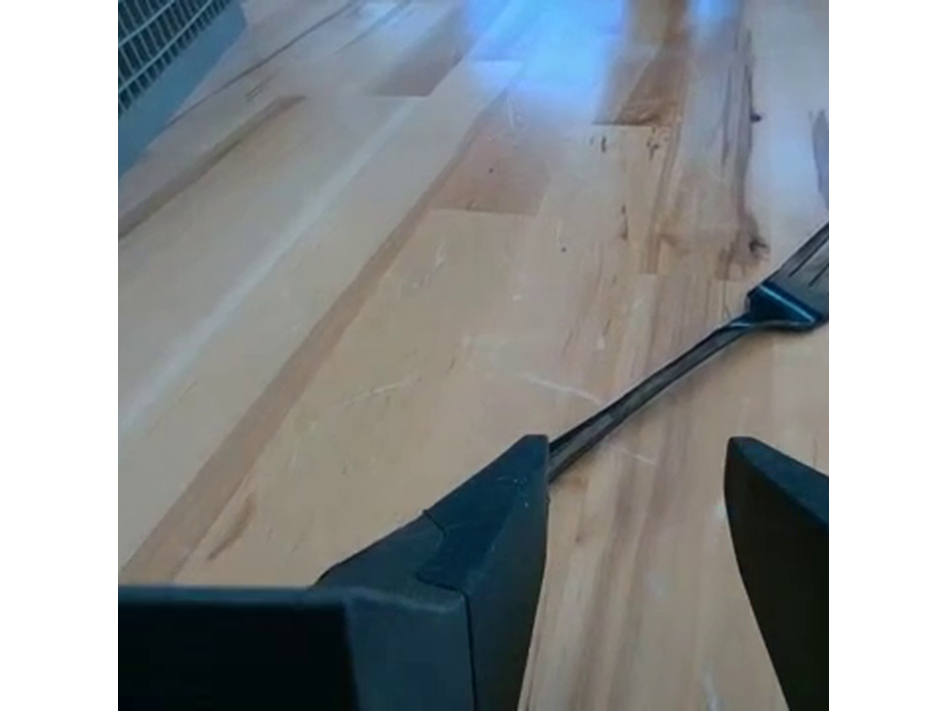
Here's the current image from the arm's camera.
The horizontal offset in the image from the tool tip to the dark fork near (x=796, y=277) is 6.4 cm to the right.
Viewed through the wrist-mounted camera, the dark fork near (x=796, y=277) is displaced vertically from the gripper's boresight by 1.0 cm up.
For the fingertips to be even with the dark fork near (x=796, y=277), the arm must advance 10.8 cm.
